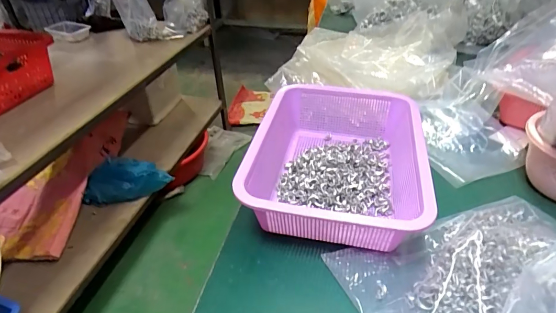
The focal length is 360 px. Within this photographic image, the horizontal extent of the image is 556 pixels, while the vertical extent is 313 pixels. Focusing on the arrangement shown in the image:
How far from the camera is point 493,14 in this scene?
2.854 ft

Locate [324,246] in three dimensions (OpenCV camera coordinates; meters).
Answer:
(0.056, 0.108, 0.437)

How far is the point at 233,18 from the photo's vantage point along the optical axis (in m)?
2.505

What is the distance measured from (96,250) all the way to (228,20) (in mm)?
1990

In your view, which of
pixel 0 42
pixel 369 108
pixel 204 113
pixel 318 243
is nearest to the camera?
pixel 318 243

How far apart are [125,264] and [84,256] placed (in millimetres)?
235

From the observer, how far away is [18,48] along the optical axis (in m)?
1.097

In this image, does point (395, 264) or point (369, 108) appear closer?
point (395, 264)

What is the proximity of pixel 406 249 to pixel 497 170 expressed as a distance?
0.232m

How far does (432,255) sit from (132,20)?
135.6 centimetres

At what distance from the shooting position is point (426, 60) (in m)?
0.780

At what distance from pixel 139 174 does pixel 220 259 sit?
34.18 inches

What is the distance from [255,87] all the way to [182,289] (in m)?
1.224

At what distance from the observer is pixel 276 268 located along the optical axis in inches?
16.39

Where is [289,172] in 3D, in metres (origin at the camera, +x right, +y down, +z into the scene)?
(0.017, 0.023, 0.533)

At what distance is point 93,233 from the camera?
114.4 centimetres

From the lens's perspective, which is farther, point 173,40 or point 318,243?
point 173,40

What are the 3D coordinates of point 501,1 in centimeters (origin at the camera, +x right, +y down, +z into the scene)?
(53.0, -36.8, 85.8)

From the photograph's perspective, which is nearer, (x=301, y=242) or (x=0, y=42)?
(x=301, y=242)

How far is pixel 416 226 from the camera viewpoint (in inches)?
14.22

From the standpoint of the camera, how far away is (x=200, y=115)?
1717mm

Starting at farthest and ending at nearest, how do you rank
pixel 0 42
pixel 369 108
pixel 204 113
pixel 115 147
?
pixel 204 113, pixel 115 147, pixel 0 42, pixel 369 108

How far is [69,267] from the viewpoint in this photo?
41.48 inches
